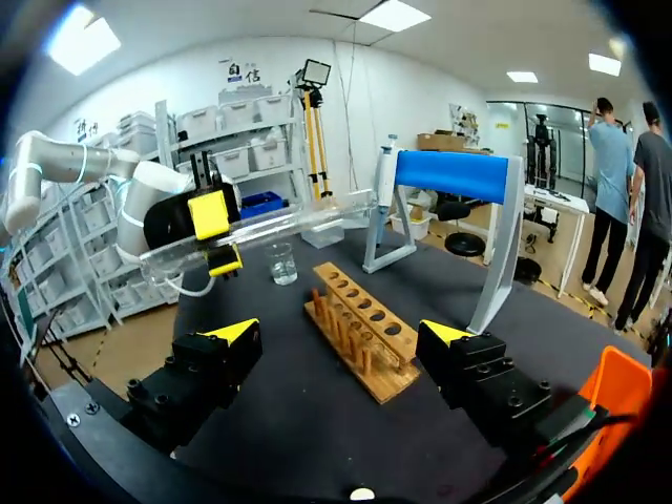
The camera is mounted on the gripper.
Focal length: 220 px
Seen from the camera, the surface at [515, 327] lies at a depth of 28 cm.
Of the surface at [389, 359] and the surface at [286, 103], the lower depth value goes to the surface at [389, 359].
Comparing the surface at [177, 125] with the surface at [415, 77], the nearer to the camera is the surface at [177, 125].
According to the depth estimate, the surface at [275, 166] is 173 cm from the camera.
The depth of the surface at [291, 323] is 39 cm.
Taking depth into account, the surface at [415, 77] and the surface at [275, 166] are 295 cm apart.
